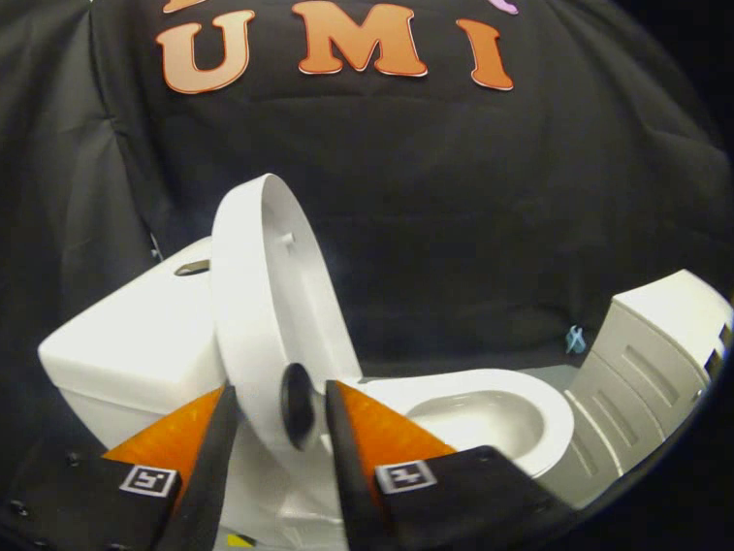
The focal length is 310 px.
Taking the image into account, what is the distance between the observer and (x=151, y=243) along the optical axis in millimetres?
859

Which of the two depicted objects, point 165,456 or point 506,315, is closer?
point 165,456

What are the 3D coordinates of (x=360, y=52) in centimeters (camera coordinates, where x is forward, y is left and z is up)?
(68.8, -3.8, 73.2)

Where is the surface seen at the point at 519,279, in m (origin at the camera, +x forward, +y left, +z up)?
(1.123, -0.609, -0.030)

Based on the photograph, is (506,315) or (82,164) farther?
(506,315)

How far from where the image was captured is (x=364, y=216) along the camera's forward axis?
3.133ft

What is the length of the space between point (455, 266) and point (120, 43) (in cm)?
155.2

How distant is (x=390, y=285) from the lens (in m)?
1.093

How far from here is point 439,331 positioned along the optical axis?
4.040 ft

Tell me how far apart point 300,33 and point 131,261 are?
0.998 meters

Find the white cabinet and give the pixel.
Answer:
(657, 352)

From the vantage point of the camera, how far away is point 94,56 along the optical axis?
0.479 m

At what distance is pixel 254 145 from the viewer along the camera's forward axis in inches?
32.01

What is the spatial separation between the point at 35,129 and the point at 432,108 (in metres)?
1.219

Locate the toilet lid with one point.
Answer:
[274, 308]

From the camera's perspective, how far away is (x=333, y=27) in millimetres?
635

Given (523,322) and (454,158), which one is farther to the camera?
(523,322)

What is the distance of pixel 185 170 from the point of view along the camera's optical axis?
825mm

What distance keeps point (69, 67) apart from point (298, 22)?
80.9cm

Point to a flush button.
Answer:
(192, 268)
